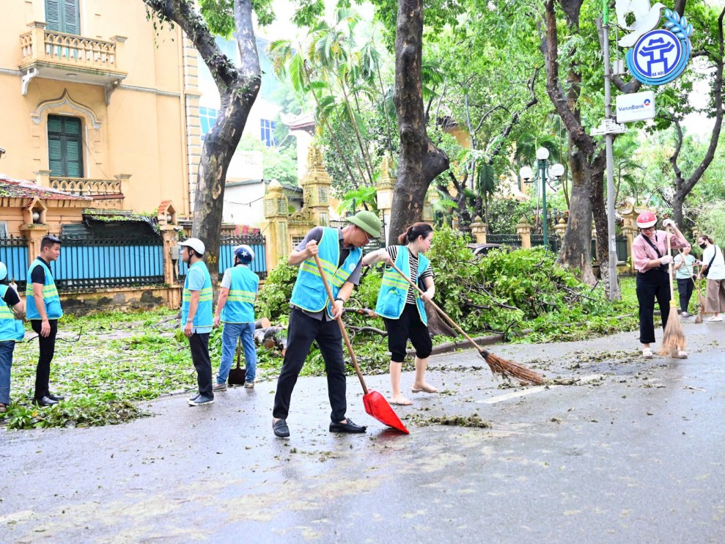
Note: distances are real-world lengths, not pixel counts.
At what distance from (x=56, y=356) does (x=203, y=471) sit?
8186 millimetres

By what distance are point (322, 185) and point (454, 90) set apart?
14.1 meters

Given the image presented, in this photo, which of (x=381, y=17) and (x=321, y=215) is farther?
(x=321, y=215)

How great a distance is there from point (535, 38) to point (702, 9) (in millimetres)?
4583

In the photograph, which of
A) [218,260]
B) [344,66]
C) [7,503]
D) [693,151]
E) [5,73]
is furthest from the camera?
[693,151]

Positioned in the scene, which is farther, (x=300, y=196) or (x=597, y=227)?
(x=300, y=196)

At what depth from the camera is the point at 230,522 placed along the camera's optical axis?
445cm

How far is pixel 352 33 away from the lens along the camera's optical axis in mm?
31997

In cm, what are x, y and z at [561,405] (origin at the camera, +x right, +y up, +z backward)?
(180, -121, -744)

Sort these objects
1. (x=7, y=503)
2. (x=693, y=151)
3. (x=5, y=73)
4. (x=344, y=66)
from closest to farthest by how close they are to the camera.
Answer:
(x=7, y=503) < (x=5, y=73) < (x=344, y=66) < (x=693, y=151)

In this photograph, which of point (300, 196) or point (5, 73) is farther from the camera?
point (300, 196)

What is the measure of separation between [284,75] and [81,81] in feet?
32.6

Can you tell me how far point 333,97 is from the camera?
32974 mm

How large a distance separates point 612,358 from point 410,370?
2.62 meters

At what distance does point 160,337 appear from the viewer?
576 inches

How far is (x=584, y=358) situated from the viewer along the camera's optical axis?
10766mm

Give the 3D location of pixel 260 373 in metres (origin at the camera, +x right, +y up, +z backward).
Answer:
(-1.34, -1.33, -10.75)

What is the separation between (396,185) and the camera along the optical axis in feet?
44.4

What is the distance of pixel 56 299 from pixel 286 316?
561cm

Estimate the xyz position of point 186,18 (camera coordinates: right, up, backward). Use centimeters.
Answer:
(-345, 496, -1602)

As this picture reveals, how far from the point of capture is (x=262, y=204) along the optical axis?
3673 cm

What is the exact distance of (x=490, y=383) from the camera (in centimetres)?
890

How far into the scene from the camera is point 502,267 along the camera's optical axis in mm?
15107
